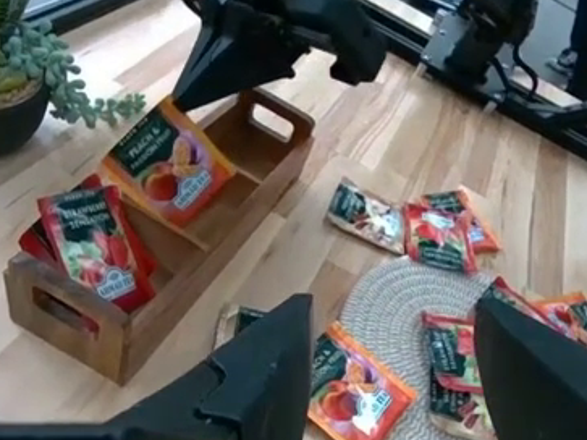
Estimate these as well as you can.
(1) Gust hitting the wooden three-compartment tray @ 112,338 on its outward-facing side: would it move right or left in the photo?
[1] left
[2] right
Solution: [2] right
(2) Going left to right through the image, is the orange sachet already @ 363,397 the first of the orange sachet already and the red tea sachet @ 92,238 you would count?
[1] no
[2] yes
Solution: [1] no
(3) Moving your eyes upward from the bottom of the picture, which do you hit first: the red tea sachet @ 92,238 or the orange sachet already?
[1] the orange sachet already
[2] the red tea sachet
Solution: [1] the orange sachet already
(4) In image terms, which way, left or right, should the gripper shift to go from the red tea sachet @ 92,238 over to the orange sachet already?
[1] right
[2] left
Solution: [1] right
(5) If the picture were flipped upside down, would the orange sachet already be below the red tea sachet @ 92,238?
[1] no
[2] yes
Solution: [1] no
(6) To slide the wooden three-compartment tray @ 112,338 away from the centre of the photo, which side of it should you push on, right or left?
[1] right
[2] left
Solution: [1] right
